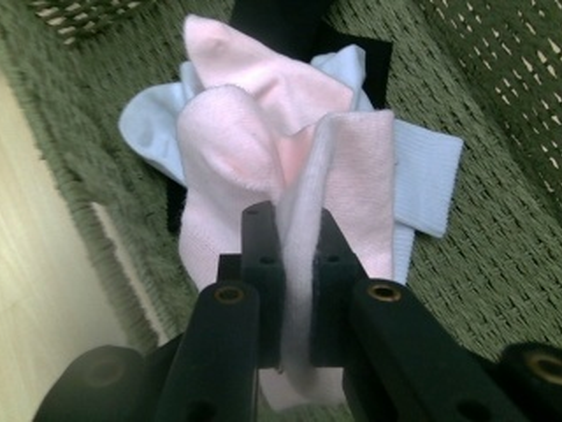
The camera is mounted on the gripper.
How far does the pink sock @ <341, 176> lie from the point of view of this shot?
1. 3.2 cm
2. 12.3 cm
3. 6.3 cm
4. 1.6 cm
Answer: 2
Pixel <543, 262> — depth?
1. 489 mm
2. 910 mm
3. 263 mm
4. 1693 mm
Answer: 3
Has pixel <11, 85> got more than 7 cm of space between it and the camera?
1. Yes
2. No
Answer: 1
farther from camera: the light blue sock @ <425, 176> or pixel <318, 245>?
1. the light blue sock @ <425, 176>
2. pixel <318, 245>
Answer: 1
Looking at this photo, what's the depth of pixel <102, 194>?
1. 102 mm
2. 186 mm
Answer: 2
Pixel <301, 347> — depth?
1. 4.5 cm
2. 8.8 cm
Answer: 2
